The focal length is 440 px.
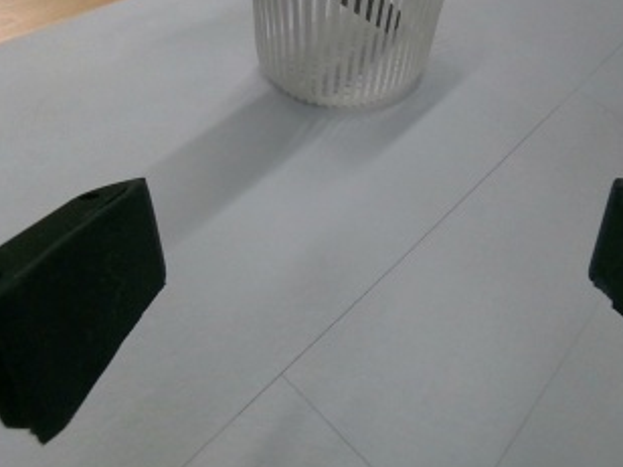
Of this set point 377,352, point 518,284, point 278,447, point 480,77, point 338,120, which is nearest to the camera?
point 278,447

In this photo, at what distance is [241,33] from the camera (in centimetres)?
33.7

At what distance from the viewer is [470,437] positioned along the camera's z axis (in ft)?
0.604

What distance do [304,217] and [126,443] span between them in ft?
0.438

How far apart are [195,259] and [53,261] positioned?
164 millimetres

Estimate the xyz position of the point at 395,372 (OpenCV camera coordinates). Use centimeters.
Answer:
(3.9, 6.4, 19.9)

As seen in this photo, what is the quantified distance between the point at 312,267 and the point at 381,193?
2.57 inches

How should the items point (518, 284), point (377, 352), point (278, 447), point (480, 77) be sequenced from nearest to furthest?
point (278, 447) < point (377, 352) < point (518, 284) < point (480, 77)

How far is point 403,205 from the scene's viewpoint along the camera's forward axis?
25.3cm

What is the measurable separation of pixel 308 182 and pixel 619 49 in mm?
312

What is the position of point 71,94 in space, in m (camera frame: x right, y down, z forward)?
(-0.152, -0.089, 0.291)

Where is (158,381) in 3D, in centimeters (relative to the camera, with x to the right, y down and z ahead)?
(-6.5, 6.4, 19.4)

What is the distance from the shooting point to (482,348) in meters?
0.206

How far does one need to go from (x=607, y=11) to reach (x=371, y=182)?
32.8cm

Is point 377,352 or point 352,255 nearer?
point 377,352

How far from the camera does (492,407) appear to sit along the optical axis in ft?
0.628

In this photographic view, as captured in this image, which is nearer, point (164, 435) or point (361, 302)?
point (164, 435)

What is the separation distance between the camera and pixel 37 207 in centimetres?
24.2

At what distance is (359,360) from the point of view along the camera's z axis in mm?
202

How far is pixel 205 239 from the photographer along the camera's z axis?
0.235 metres

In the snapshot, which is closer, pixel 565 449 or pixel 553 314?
pixel 565 449

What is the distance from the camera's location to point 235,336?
0.678ft
